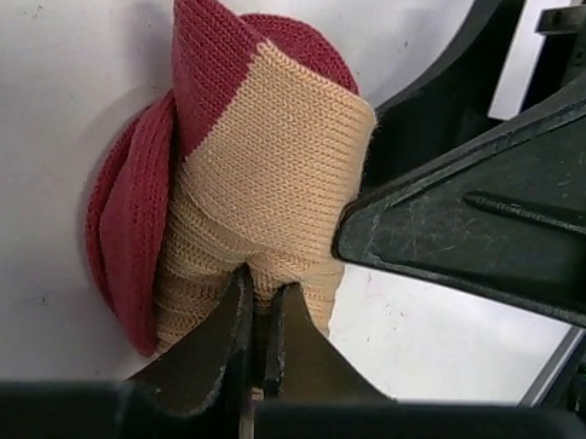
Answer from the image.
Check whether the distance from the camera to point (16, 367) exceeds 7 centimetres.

yes

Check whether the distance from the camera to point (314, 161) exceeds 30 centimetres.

no

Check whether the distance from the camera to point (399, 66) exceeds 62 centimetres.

no

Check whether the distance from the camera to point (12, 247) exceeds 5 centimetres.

yes

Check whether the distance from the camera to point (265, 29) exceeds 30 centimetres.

no

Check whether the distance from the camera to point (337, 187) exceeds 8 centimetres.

yes

